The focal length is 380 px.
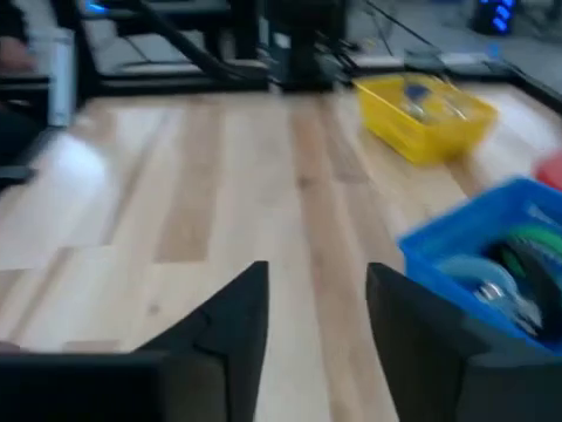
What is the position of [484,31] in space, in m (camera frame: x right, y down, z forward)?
(2.323, -2.055, 4.324)

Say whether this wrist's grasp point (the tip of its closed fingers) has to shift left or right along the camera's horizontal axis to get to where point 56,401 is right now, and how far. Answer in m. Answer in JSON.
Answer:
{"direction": "left", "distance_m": 0.033}

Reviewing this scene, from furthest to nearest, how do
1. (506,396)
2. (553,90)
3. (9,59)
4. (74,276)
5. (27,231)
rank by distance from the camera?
(9,59) > (553,90) > (27,231) > (74,276) > (506,396)

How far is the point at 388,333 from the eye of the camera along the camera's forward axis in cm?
8.8

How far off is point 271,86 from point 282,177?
0.880 ft

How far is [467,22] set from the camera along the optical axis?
4.523 metres

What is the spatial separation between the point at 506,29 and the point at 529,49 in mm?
646

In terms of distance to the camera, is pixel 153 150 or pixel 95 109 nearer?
pixel 153 150

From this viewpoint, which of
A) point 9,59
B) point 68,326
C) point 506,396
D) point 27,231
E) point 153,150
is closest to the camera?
point 506,396

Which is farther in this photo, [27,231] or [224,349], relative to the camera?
[27,231]

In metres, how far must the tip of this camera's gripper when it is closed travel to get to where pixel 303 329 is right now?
0.173

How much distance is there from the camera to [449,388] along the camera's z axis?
63 millimetres

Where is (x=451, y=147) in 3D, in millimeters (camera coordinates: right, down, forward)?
(199, -75, 444)

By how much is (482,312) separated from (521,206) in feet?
0.501

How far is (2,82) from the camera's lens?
2.136 feet

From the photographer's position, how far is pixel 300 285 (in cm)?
30.3

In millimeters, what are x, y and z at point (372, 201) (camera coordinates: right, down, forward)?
(95, -10, 393)

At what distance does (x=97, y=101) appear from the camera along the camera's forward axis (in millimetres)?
636

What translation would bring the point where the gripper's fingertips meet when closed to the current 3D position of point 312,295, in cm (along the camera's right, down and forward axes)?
(1.3, 4.6, 18.5)

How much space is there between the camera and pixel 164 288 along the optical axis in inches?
11.90

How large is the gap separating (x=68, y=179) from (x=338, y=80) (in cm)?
43.5

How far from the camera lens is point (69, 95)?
0.577 meters

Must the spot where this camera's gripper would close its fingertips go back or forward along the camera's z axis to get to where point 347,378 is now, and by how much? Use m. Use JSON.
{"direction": "forward", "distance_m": 0.131}

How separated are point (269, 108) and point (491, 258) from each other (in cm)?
40.1

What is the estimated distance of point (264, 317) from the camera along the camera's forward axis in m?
0.090

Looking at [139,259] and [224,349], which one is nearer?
[224,349]

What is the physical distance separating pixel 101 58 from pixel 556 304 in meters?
0.705
